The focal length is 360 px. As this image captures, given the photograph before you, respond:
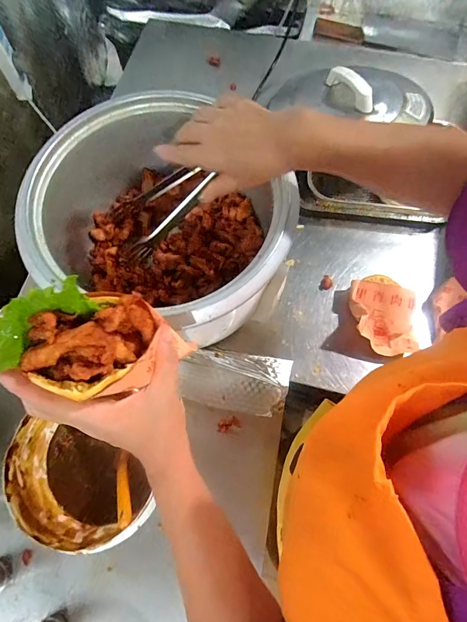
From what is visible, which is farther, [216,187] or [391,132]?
[216,187]

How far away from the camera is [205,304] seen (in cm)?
37.5

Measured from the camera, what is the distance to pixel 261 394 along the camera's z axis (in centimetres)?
58.4

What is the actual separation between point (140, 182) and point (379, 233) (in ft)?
1.458

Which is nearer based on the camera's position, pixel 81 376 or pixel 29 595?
pixel 81 376

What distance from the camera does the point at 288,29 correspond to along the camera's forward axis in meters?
0.963

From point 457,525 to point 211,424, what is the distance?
1.369 ft

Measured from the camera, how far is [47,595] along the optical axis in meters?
0.492

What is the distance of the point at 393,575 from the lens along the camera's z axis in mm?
188

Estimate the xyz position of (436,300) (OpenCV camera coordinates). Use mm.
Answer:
(345, -17, 617)

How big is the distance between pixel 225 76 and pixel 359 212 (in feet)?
1.941

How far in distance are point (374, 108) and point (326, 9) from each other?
464 mm

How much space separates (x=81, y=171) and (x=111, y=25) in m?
0.798

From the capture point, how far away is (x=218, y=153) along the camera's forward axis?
35.4cm

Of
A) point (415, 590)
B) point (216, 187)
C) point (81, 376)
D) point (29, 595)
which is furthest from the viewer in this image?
point (29, 595)

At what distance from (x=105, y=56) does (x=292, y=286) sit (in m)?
1.011

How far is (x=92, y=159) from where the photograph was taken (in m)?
0.554

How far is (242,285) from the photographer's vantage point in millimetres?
381

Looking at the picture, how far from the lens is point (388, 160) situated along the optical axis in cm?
34.4

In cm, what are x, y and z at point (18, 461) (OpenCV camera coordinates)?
(-26.7, 18.7, 42.9)

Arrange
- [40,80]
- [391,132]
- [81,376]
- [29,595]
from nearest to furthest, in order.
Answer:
[81,376], [391,132], [29,595], [40,80]

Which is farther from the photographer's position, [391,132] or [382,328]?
[382,328]

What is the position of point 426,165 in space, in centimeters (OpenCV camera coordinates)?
(18.0, -13.7, 34.2)
